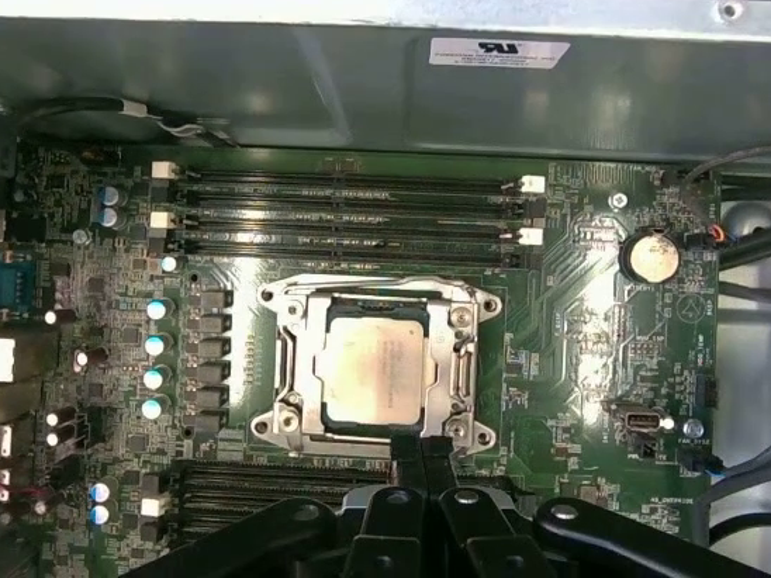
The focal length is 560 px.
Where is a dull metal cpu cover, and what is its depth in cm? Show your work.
Position in the image: (462, 355)
Edge pixels: (277, 364), (476, 370)
Apparent span = √((476 − 277)² + (370 − 364)²) = 199 px
True span ≈ 8.3 cm
Depth = focal length × true span / apparent span = 560 × 8.3 / 199 = 23.4 cm
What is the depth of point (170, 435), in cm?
23.7
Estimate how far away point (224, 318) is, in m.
0.233
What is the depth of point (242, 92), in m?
0.172
